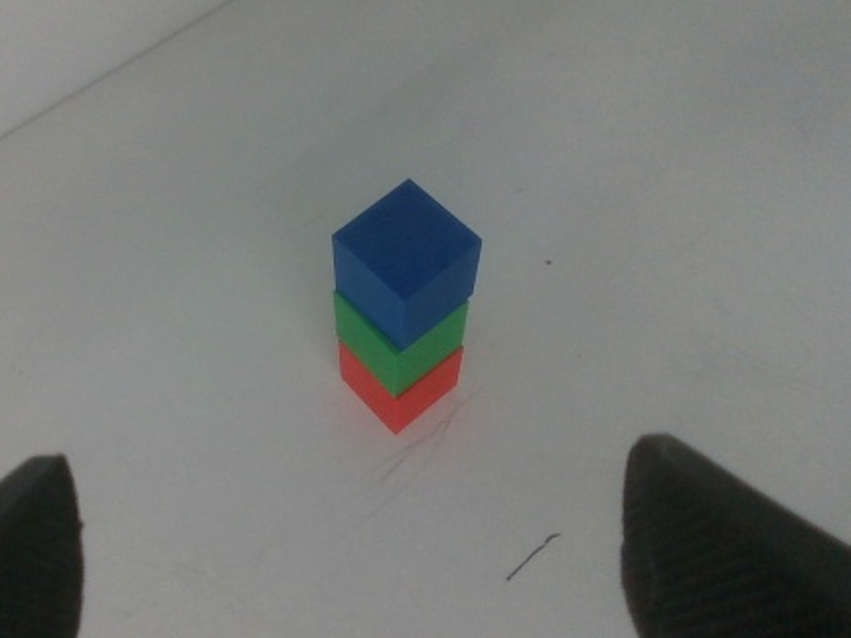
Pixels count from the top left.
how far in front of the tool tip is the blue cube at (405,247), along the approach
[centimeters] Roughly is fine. 28
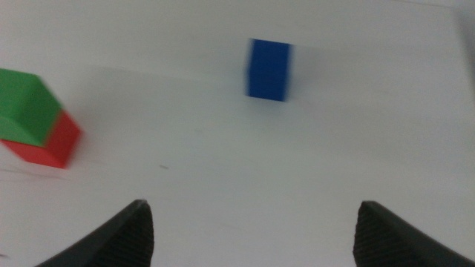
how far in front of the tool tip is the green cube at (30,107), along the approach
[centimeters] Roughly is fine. 20
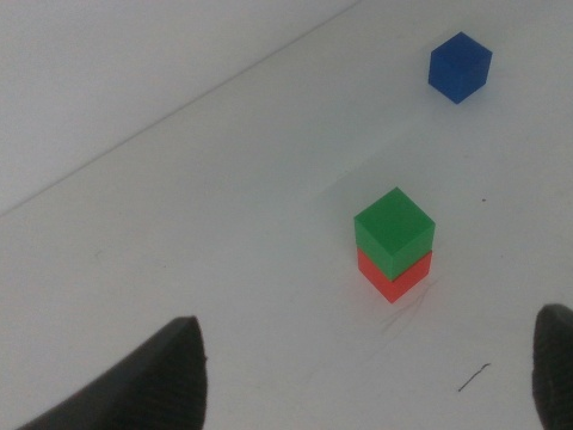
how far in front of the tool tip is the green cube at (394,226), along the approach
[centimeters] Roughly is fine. 30
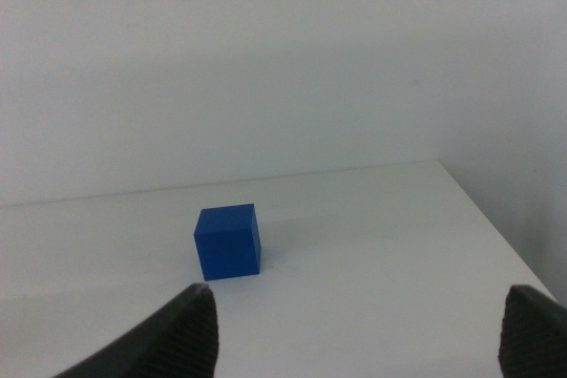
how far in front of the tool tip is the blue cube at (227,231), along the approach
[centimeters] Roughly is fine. 29
